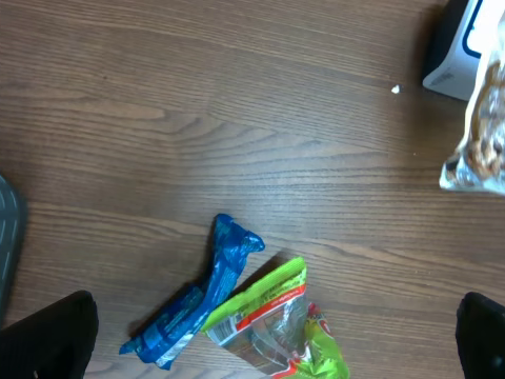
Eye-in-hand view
### What distance lies between the snack bag at (264,325) and the tips of the gripper?
About 27.1 centimeters from the snack bag at (264,325).

### Could you work out how far sideways the hand has to go to line up with the blue packet?
For the blue packet: 11.2 centimeters to the left.

### In the gripper frame, how far must I translate up or down so I'm aligned with the blue packet?
Just 21.3 centimeters down.

### The blue packet: how far in front of the fingers, along the direction the hand points?
About 16.9 centimeters, forward only.

